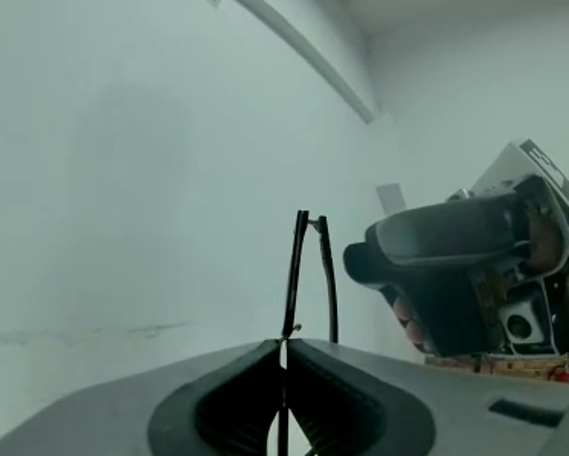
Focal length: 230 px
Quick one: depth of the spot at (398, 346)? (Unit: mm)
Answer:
1355mm.
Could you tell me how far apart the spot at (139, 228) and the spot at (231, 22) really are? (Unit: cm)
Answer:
75.3cm.
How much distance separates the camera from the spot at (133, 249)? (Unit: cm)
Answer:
37.1cm.
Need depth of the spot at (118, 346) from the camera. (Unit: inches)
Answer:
12.6in.
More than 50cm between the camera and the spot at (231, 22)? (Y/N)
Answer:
Y.
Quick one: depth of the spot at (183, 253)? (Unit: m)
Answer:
0.446m.
